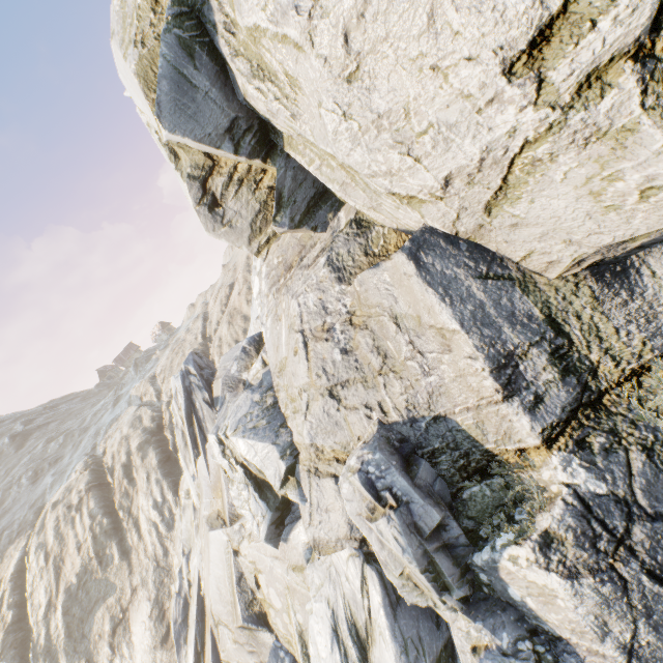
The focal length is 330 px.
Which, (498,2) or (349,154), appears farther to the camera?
(349,154)

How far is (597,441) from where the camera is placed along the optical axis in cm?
643

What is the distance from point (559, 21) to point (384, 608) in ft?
39.4

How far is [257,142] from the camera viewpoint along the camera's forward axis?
10.1 meters

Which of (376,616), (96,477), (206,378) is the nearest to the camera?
(376,616)

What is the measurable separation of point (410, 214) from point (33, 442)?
85.4m

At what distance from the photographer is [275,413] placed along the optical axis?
43.5ft

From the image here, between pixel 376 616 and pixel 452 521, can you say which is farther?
pixel 376 616

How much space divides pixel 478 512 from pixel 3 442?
311 ft

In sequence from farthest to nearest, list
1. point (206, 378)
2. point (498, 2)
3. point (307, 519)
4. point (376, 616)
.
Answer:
point (206, 378) > point (307, 519) > point (376, 616) > point (498, 2)

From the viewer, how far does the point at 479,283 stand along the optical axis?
7484 mm

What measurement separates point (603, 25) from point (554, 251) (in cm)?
352

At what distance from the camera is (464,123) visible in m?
5.52

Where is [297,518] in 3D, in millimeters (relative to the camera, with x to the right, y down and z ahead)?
(-1264, 7020, 12445)

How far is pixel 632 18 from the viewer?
3.61 m

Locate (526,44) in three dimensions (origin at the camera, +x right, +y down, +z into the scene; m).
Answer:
(2.58, -3.80, 4.38)

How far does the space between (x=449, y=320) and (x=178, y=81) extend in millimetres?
9397

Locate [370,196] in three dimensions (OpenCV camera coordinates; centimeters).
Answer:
(102, -355, 870)

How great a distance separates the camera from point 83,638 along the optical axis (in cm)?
2283

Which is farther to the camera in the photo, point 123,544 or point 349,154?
point 123,544

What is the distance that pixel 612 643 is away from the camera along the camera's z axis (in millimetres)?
5992

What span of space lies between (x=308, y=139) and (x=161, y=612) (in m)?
27.8

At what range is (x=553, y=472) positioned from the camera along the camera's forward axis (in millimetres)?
6656
